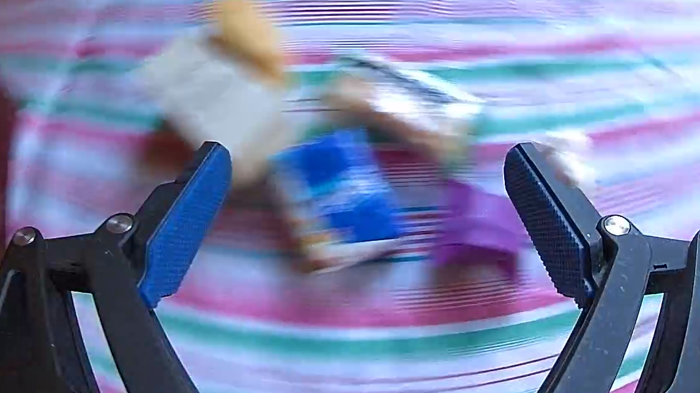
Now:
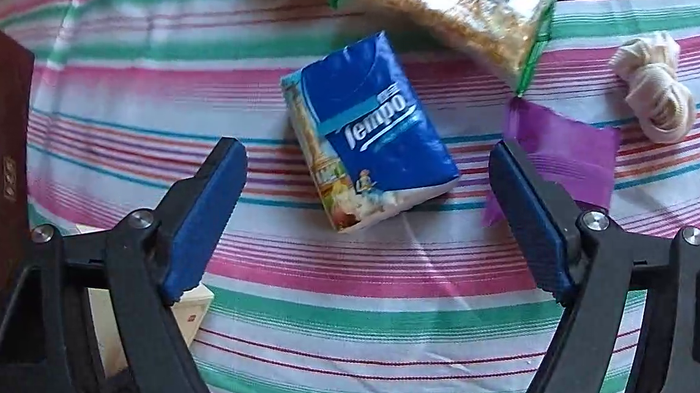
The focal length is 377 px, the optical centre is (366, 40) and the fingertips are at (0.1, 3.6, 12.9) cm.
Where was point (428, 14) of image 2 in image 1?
[381, 115]
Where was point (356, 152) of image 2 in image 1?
[330, 214]
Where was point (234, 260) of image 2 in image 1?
[216, 297]
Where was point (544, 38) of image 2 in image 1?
[474, 135]
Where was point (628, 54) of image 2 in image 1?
[542, 145]
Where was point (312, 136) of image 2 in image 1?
[288, 201]
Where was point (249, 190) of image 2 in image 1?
[230, 244]
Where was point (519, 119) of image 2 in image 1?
[452, 195]
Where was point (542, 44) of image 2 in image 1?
[472, 140]
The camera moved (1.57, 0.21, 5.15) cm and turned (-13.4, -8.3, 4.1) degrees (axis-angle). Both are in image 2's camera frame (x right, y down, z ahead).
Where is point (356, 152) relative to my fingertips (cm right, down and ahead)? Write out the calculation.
In image 1: (330, 214)
Lens distortion: too large to triangulate
Estimated depth ≈ 14.0 cm
Right of the camera = (x - centre x) * depth / focal length = (356 - 366) * 14.0 / 377 = -0.4 cm
Down from the camera = (y - centre y) * depth / focal length = (152 - 40) * 14.0 / 377 = 4.2 cm
From the fingertips = (right, down, depth) - fingertips = (-0.4, 4.2, 14.0) - (0.1, 3.6, 12.9) = (-0.5, 0.6, 1.1) cm
Between the fingers? maybe
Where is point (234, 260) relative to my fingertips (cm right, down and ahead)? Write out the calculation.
In image 1: (216, 297)
Lens distortion: too large to triangulate
Estimated depth ≈ 14.7 cm
Right of the camera ≈ -6.2 cm
Down from the camera ≈ 10.3 cm
From the fingertips = (right, down, depth) - fingertips = (-6.2, 10.3, 14.7) - (0.1, 3.6, 12.9) = (-6.3, 6.7, 1.8) cm
Between the fingers? no
